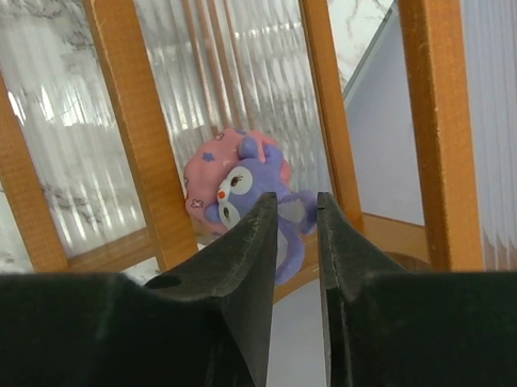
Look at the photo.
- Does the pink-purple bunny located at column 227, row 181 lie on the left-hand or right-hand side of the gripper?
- Left.
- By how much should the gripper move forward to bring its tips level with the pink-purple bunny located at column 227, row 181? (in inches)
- 1.1 in.
